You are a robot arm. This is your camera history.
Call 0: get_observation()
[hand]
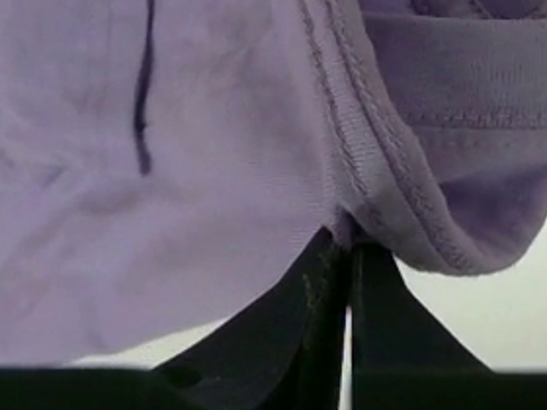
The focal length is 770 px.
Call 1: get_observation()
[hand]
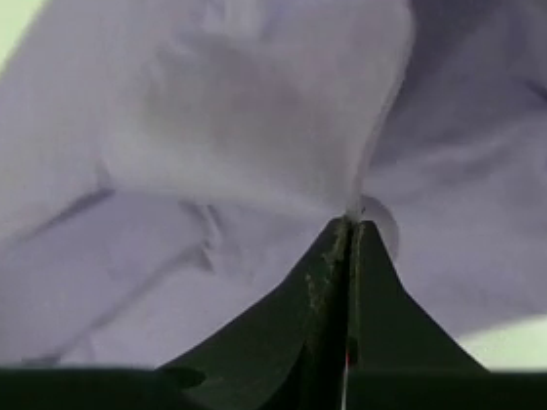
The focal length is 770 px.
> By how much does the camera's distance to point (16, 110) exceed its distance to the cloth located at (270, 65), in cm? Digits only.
14.9
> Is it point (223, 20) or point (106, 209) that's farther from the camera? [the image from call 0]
point (106, 209)
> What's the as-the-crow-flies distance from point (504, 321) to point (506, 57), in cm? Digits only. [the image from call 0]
14.6
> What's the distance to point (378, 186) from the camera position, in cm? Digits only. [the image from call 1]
31.2
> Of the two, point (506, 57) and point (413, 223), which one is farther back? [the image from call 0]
point (506, 57)
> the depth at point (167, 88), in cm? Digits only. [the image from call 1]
36.3
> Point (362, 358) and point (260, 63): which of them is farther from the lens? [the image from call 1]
point (260, 63)
